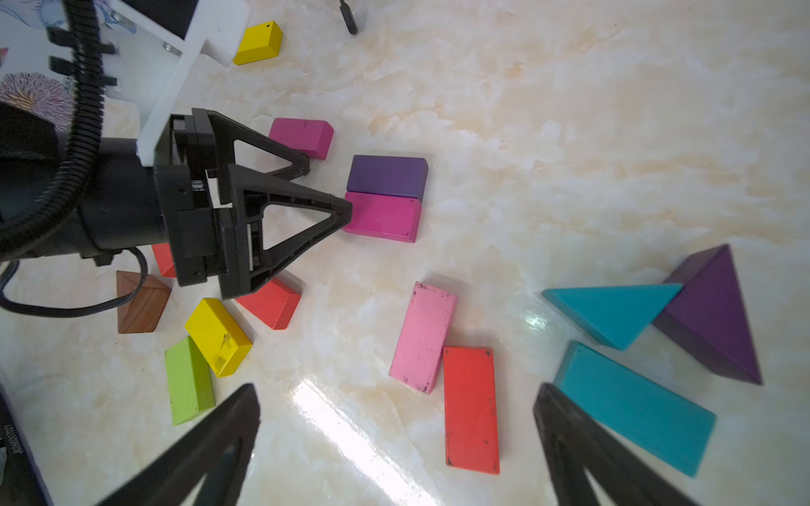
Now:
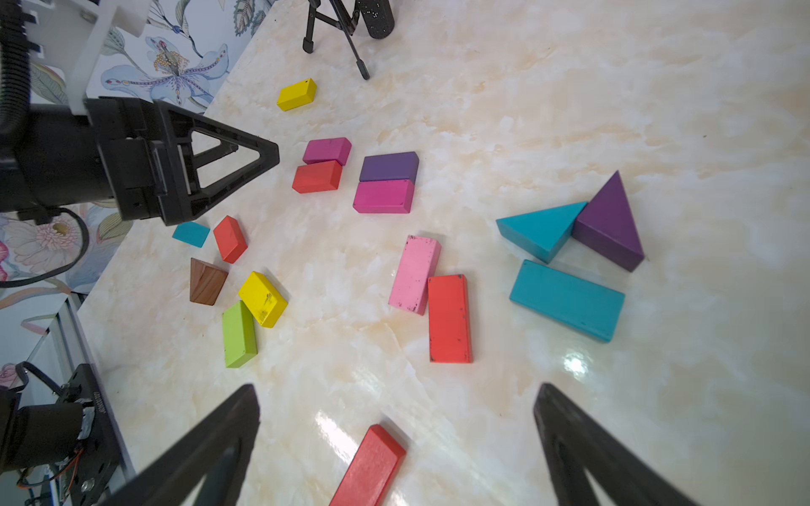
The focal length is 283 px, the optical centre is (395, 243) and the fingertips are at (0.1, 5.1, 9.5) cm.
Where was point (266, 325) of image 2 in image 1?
[224, 374]
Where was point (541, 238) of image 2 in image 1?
[611, 330]
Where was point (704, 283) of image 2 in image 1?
out of view
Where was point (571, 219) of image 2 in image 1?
[658, 309]
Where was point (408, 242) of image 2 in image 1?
[416, 292]
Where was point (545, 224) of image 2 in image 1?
[620, 311]
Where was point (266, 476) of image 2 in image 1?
out of view
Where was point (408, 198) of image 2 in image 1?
[414, 226]
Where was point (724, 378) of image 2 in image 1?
out of view
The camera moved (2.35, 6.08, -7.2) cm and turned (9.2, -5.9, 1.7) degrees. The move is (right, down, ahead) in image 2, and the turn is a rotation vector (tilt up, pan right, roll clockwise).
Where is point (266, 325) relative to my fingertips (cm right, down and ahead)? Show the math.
Match in image 1: (224, 374)
Lens distortion: small
Corrected for the turn = (224, 374) rotated by (-9.2, 5.9, -1.7) degrees = (253, 429)
Disparity in y = 429 - 325 = 104 px
Pixels from centre = 429 - 243 = 186 px
Depth = (focal length * move down - pixels from centre * move ahead) / disparity = (283 * 6.08 - 186 * (-7.2)) / 104 = (1720.64 - (-1339.2)) / 104 = 3059.84 / 104 = 29.4 cm
Right of the camera: about -13.4 cm
Down from the camera: about 8.0 cm
Offset = (right, down, depth) - fingertips = (-13.4, 8.0, 29.4) - (0.1, 5.1, 9.5) = (-13.5, 2.9, 19.9) cm
Between the fingers? no
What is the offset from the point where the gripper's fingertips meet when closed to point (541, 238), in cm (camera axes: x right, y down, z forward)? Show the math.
Match in image 1: (611, 330)
Lens distortion: small
Corrected for the turn = (611, 330) rotated by (-9.2, 5.9, -1.7) degrees = (683, 386)
Disparity in y = 386 - 238 = 148 px
Pixels from centre = 386 - 243 = 143 px
Depth = (focal length * move down - pixels from centre * move ahead) / disparity = (283 * 6.08 - 143 * (-7.2)) / 148 = (1720.64 - (-1029.6)) / 148 = 2750.24 / 148 = 18.6 cm
Right of the camera = (x - centre x) * depth / focal length = (541 - 395) * 18.6 / 283 = 9.6 cm
Down from the camera = (y - centre y) * depth / focal length = (238 - 243) * 18.6 / 283 = -0.3 cm
Offset = (right, down, depth) - fingertips = (9.6, -0.3, 18.6) - (0.1, 5.1, 9.5) = (9.5, -5.4, 9.1) cm
Between the fingers? no
